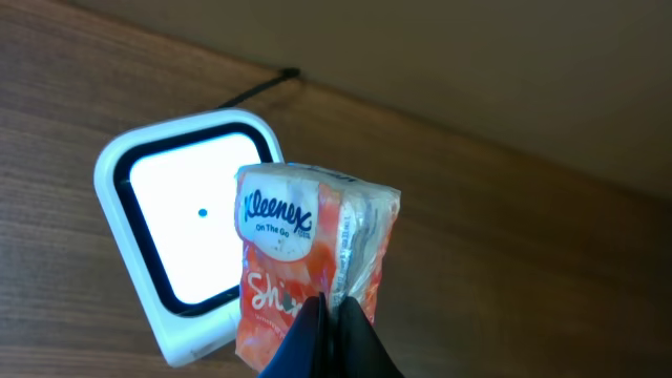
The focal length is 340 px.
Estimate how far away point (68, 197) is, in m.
0.214
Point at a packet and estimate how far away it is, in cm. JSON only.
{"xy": [316, 215], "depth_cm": 9.1}
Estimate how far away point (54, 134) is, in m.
0.223
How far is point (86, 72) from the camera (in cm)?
24.4
